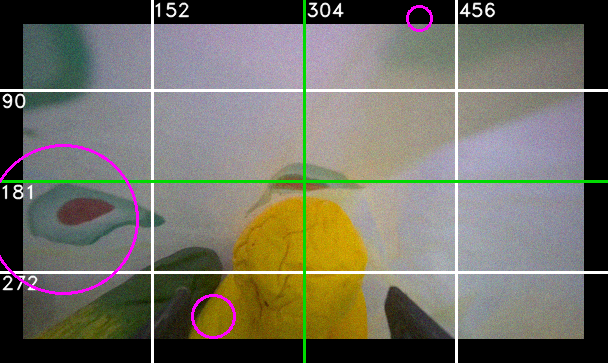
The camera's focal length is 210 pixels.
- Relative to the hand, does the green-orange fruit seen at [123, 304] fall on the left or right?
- Left.
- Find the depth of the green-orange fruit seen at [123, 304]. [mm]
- 110 mm.
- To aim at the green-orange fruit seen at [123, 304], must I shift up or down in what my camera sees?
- Down.
